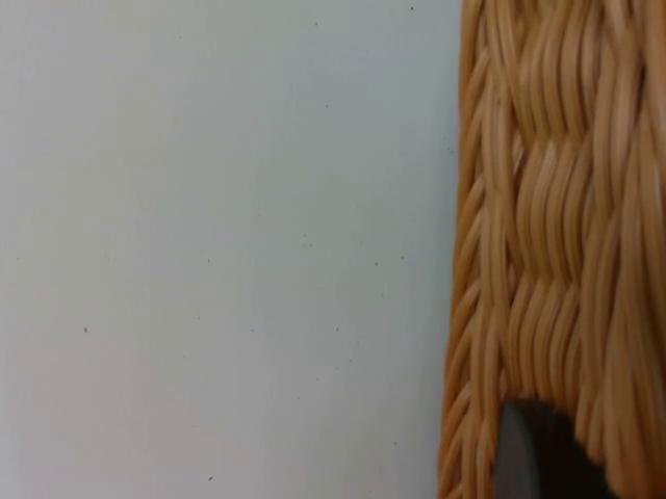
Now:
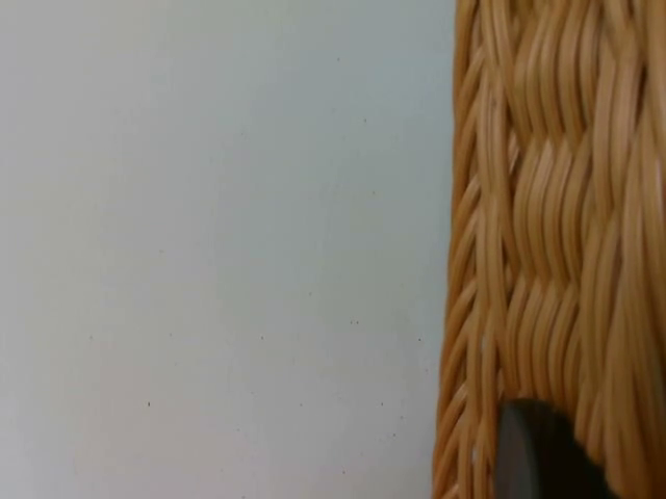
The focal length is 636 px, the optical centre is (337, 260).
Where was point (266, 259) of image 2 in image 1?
[210, 174]
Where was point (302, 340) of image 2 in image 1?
[251, 260]
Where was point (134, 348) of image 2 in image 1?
[66, 268]
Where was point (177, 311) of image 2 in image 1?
[112, 228]
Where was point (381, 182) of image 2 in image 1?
[334, 92]
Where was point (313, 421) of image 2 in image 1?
[265, 343]
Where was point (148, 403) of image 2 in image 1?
[85, 326]
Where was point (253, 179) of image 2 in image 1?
[192, 85]
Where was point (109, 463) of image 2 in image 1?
[45, 388]
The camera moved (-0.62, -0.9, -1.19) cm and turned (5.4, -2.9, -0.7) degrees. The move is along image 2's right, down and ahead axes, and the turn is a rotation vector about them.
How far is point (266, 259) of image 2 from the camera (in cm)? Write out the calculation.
Match in image 1: (210, 174)
Lens distortion: small
With the camera's turn undone = (210, 174) rotated by (-5.4, 2.9, 0.7) degrees = (245, 234)
Parallax in y = 234 − 259 = -25 px
Pixels from centre = 234 − 260 = -26 px
Depth = (focal length × move down − pixels from centre × move ahead) / parallax = (636 × (-0.9) − (-26) × (-1.19)) / (-25) = (-572.4 − 30.94) / (-25) = -603.34 / (-25) = 24.1 cm
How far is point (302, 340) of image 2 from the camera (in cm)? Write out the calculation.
Match in image 1: (251, 260)
Lens distortion: small
With the camera's turn undone = (251, 260) rotated by (-5.4, 2.9, 0.7) degrees = (283, 319)
Parallax in y = 319 − 340 = -21 px
Pixels from centre = 319 − 260 = 59 px
Depth = (focal length × move down − pixels from centre × move ahead) / parallax = (636 × (-0.9) − 59 × (-1.19)) / (-21) = (-572.4 − (-70.21)) / (-21) = -502.19 / (-21) = 23.9 cm
